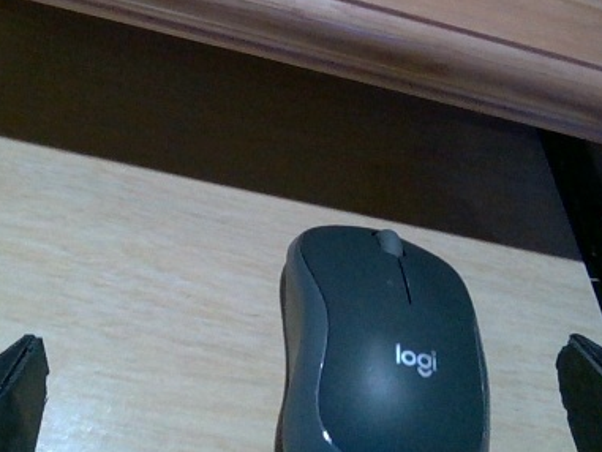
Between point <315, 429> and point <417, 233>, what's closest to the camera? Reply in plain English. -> In the comparison between point <315, 429> and point <417, 233>, the closer to the camera is point <315, 429>.
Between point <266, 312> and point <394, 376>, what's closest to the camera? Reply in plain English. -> In the comparison between point <266, 312> and point <394, 376>, the closer to the camera is point <394, 376>.
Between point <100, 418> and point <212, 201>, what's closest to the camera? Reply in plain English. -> In the comparison between point <100, 418> and point <212, 201>, the closer to the camera is point <100, 418>.
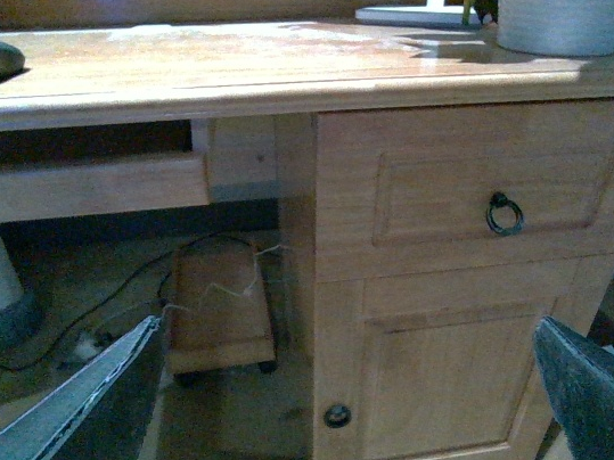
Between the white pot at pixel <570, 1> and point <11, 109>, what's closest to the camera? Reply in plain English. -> In the comparison between the white pot at pixel <570, 1> and point <11, 109>, the closer to the camera is point <11, 109>.
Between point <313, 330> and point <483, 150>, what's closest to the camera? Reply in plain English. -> In the comparison between point <313, 330> and point <483, 150>, the closer to the camera is point <483, 150>.
